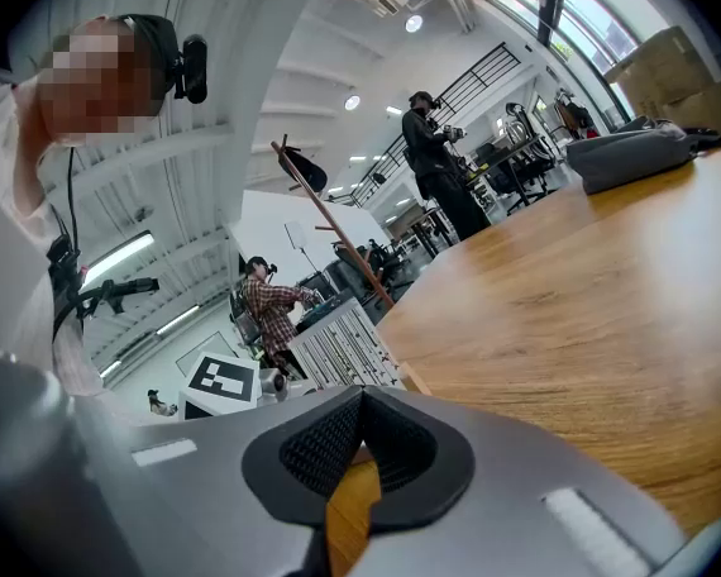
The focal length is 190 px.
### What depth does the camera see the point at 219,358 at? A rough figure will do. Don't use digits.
sixteen centimetres

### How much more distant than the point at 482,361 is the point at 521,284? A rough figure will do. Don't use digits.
six centimetres

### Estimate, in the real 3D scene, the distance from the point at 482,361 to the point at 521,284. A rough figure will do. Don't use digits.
sixteen centimetres

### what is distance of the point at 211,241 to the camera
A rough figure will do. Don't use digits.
two hundred sixty-eight centimetres

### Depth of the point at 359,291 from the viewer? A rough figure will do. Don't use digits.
three hundred forty-eight centimetres

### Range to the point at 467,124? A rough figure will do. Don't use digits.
three hundred ninety-three centimetres

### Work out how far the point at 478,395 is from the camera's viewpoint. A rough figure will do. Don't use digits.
fifteen centimetres

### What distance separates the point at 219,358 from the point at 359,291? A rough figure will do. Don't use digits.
three hundred thirty-two centimetres

